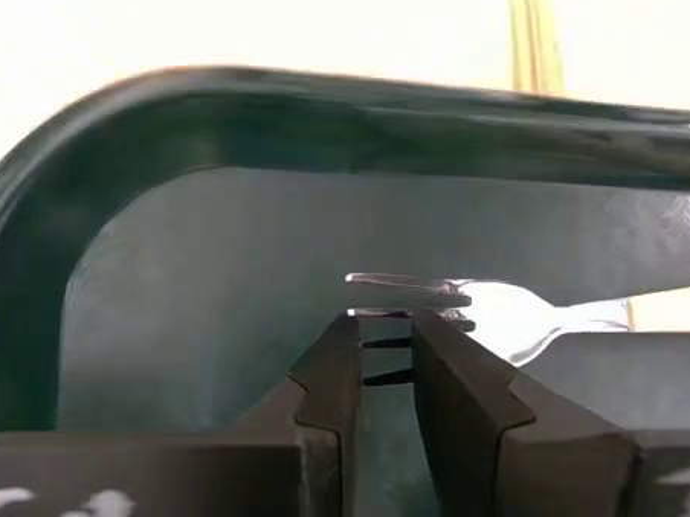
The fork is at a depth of 14.8 cm.
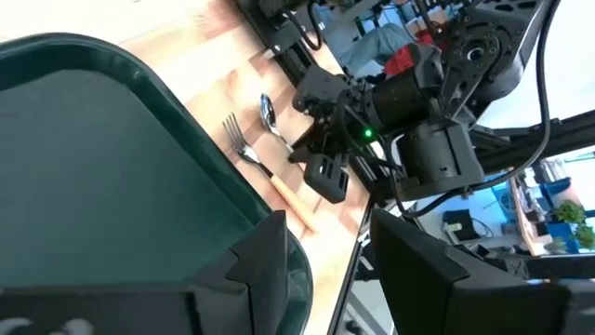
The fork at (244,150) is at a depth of 36.7 cm.
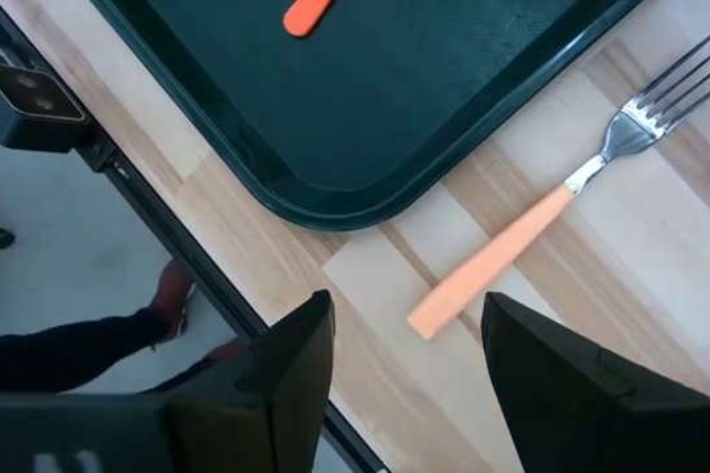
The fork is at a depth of 21.6 cm.
